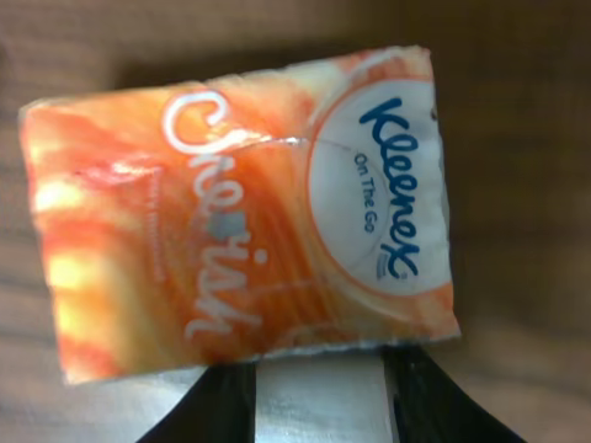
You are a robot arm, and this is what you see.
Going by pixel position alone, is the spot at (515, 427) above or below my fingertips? below
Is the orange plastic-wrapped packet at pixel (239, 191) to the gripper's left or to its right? left
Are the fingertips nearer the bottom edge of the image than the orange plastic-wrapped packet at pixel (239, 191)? yes
